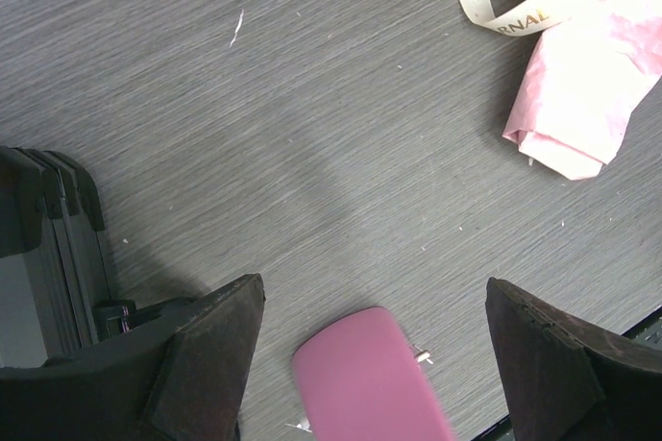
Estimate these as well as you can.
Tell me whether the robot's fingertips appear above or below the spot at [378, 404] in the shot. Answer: above
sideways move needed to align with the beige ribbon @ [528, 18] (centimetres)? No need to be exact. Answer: right 11 centimetres
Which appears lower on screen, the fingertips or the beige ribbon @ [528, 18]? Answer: the fingertips
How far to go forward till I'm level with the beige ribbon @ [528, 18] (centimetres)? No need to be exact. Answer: around 22 centimetres
